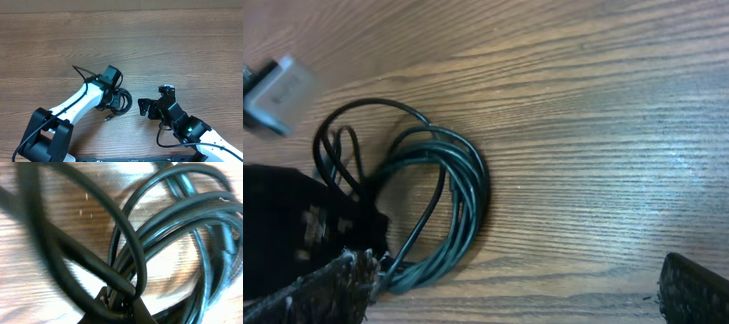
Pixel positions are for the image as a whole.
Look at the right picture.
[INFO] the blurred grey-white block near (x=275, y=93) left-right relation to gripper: left
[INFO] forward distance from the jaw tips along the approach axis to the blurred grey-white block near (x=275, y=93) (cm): 8.4
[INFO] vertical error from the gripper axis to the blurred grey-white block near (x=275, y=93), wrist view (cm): 3.9 up
